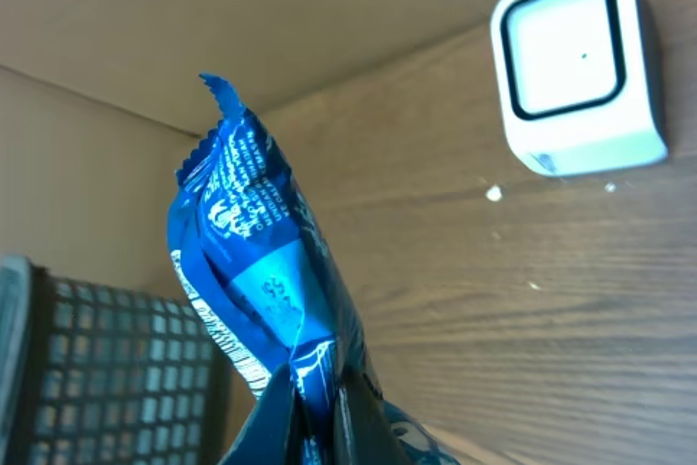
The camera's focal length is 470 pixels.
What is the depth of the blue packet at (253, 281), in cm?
9.3
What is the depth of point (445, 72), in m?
0.469
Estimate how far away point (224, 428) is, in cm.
64.4
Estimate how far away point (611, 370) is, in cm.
31.3
